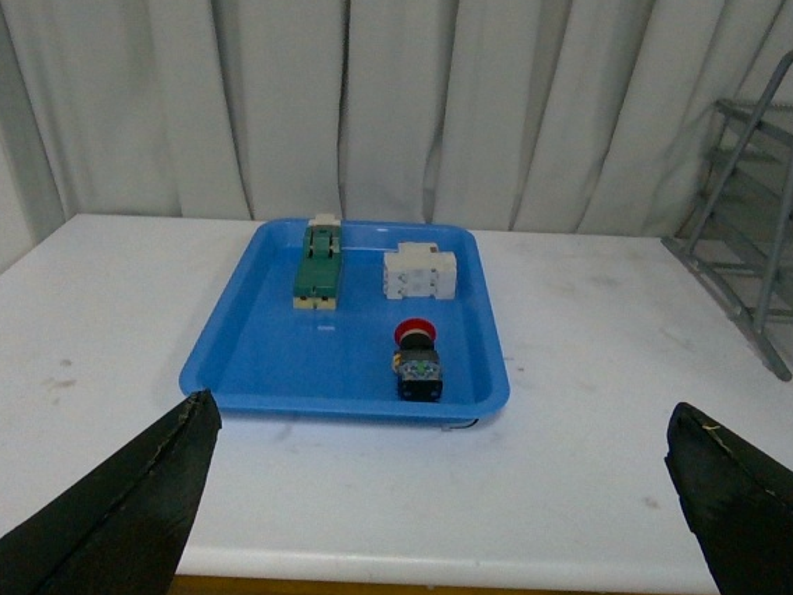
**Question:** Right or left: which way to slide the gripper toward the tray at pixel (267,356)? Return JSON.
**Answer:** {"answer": "left"}

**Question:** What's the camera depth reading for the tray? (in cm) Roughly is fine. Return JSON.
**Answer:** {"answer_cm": 51}

